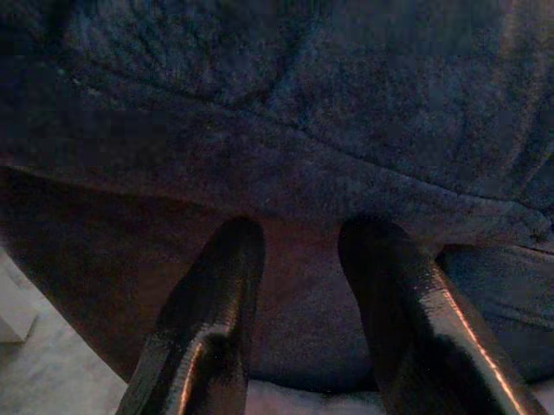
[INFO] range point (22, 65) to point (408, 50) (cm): 7.7
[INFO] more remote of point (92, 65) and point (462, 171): point (462, 171)
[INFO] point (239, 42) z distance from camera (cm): 6.6
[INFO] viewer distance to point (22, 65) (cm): 6.3
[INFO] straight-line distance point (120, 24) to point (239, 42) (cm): 2.1
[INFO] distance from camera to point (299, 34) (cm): 6.9
